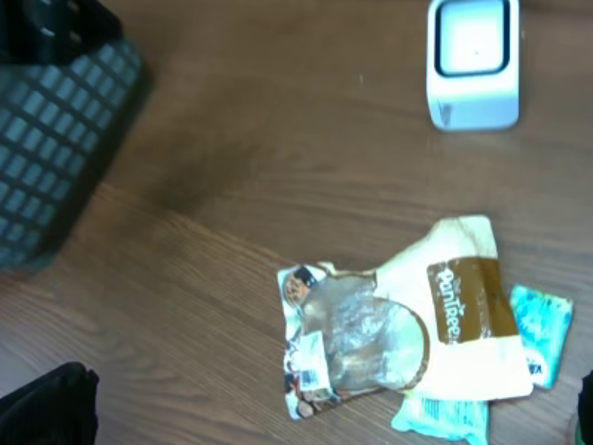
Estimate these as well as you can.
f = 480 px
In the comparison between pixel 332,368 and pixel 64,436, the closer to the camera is pixel 64,436.
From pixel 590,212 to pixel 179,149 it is 20.0 inches.
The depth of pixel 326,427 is 17.8 inches.
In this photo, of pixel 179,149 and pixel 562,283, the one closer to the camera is pixel 562,283.
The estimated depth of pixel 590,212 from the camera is 16.5 inches.
